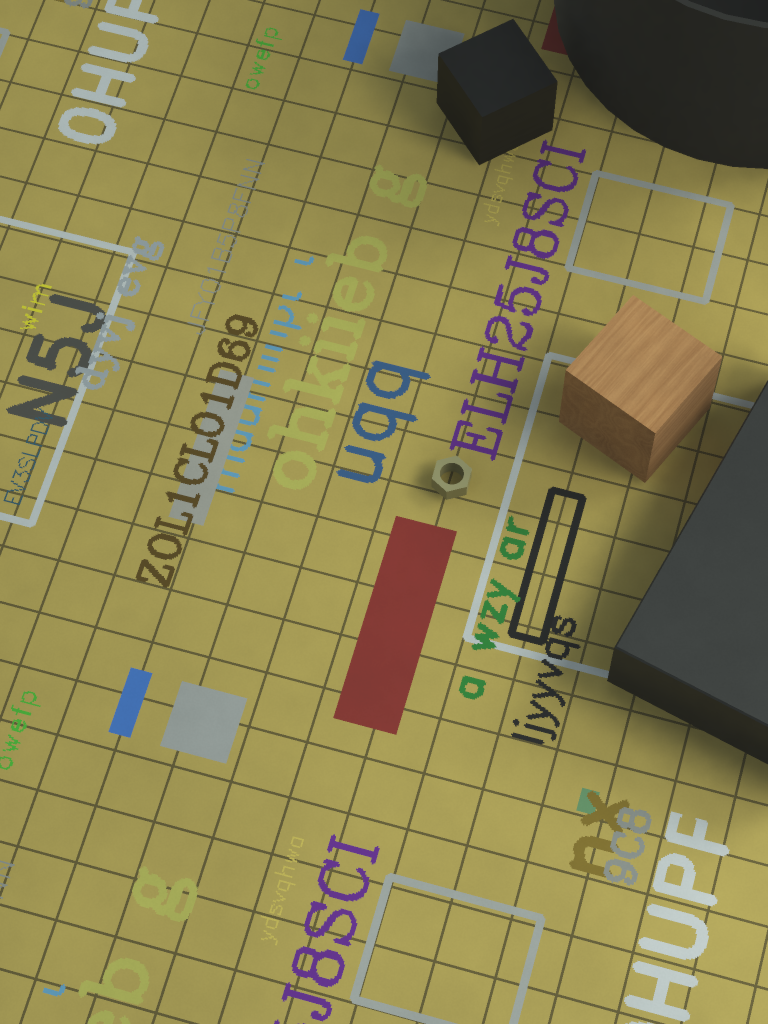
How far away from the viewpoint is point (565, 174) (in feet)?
4.141

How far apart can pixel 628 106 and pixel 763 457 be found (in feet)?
0.669

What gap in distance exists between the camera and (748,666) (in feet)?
3.651

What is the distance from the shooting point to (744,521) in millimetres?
1142

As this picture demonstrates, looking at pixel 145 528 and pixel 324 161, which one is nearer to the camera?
pixel 145 528

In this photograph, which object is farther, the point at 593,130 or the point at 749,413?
the point at 593,130

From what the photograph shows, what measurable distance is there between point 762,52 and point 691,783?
12.68 inches

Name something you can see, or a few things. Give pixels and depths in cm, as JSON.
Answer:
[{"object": "cube", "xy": [496, 91], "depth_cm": 123.4}]

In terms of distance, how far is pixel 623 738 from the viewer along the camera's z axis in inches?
44.90

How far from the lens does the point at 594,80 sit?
127.1cm

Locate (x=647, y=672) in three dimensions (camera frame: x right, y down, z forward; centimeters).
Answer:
(11.0, 6.7, 112.0)

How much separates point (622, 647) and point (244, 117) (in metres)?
0.336

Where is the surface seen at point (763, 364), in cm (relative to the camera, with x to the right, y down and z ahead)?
(17.3, -6.7, 121.9)

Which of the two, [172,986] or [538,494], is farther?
[538,494]

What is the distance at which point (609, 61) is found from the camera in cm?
124.4

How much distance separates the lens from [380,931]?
1104mm

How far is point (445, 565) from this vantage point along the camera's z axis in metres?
1.175

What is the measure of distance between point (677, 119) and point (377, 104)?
0.474 ft
